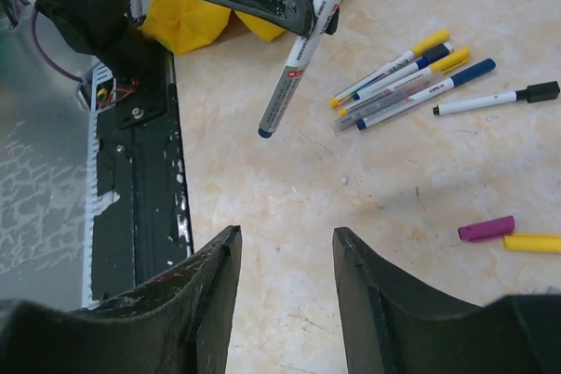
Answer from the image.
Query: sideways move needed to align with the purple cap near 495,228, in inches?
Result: right: 6.3 in
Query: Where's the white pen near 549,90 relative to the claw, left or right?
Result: right
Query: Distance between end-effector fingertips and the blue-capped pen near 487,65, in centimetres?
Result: 29.9 cm
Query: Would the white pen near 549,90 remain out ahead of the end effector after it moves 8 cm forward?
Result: yes
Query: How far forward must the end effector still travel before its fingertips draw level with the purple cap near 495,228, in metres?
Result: 0.075 m
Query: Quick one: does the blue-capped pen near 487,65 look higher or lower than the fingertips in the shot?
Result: higher
